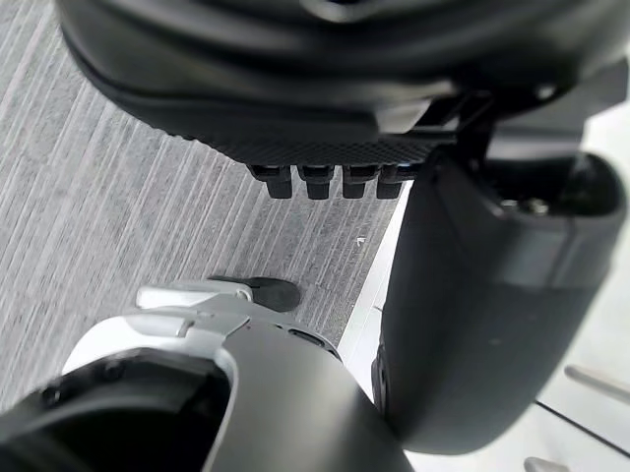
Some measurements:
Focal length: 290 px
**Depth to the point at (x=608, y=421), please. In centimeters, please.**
16 centimeters

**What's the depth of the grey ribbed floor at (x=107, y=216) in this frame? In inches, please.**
22 inches

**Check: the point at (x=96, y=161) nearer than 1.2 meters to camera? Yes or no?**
Yes

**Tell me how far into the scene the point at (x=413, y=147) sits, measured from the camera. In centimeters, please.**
7 centimeters

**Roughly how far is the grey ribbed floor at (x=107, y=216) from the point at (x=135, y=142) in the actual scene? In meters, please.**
0.15 meters

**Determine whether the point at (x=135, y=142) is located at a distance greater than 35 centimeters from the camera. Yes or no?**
Yes

